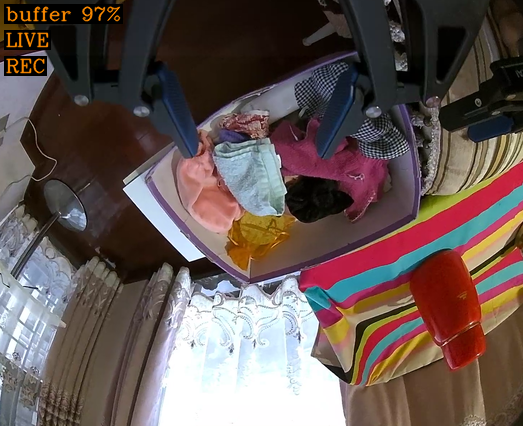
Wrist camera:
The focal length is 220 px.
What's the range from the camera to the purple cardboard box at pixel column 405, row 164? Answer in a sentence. The camera sees the purple cardboard box at pixel column 405, row 164 at a depth of 24.2 centimetres.
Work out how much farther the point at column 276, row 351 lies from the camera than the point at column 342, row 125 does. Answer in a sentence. From the camera, the point at column 276, row 351 is more distant than the point at column 342, row 125 by 72.3 centimetres.
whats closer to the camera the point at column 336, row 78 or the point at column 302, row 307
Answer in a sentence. From the camera's viewpoint, the closer of the point at column 336, row 78 and the point at column 302, row 307 is the point at column 336, row 78.
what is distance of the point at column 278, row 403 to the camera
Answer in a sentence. In camera coordinates, the point at column 278, row 403 has a depth of 60.7 centimetres.
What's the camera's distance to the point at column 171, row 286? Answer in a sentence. The camera sees the point at column 171, row 286 at a depth of 110.1 centimetres.
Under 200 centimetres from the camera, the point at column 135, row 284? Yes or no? Yes.
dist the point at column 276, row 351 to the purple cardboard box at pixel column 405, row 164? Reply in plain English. Straight-line distance, the point at column 276, row 351 to the purple cardboard box at pixel column 405, row 164: 86.9 centimetres.
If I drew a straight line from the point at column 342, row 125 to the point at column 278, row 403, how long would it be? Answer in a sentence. The point at column 342, row 125 and the point at column 278, row 403 are 91.8 centimetres apart.
